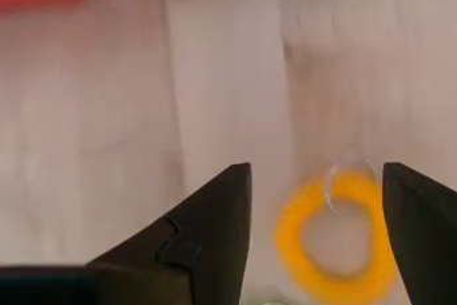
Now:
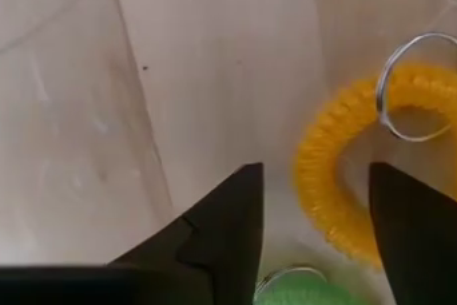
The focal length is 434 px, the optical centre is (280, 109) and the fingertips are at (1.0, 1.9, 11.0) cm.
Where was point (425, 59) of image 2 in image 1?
[352, 170]
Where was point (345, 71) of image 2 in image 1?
[308, 175]
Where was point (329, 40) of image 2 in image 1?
[299, 158]
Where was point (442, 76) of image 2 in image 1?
[361, 180]
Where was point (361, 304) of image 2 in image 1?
out of view
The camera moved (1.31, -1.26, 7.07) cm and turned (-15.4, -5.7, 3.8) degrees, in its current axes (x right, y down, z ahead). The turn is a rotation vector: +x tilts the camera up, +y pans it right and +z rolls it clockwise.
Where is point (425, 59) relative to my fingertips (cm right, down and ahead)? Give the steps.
Match in image 1: (352, 170)
Lens distortion: small
With the camera's turn undone = (352, 170) rotated by (15.4, 5.7, -3.8) degrees = (398, 46)
Shift in x = 398 - 425 = -27 px
Pixels from centre = 398 - 280 = 118 px
Depth = (focal length * move right - pixels from centre * move ahead) / shift = (434 * 1.31 - 118 * 7.07) / (-27) = (568.54 - 834.26) / (-27) = -265.72 / (-27) = 9.8 cm
Right of the camera = (x - centre x) * depth / focal length = (425 - 280) * 9.8 / 434 = 3.3 cm
Down from the camera = (y - centre y) * depth / focal length = (59 - 109) * 9.8 / 434 = -1.1 cm
From the fingertips = (right, down, depth) - fingertips = (3.3, -1.1, 9.8) - (1.0, 1.9, 11.0) = (2.3, -3.0, -1.2) cm
Between the fingers? no
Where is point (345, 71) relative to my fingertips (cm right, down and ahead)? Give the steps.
Match in image 1: (308, 175)
Lens distortion: small
With the camera's turn undone = (308, 175) rotated by (15.4, 5.7, -3.8) degrees = (352, 54)
Shift in y = 54 - 71 = -17 px
Pixels from centre = 54 - 109 = -55 px
Depth = (focal length * move down - pixels from centre * move ahead) / shift = (434 * (-1.26) - (-55) * 7.07) / (-17) = (-546.84 - (-388.85)) / (-17) = -157.99 / (-17) = 9.3 cm
Right of the camera = (x - centre x) * depth / focal length = (345 - 280) * 9.3 / 434 = 1.4 cm
Down from the camera = (y - centre y) * depth / focal length = (71 - 109) * 9.3 / 434 = -0.8 cm
From the fingertips = (right, down, depth) - fingertips = (1.4, -0.8, 9.3) - (1.0, 1.9, 11.0) = (0.4, -2.7, -1.7) cm
Between the fingers? no
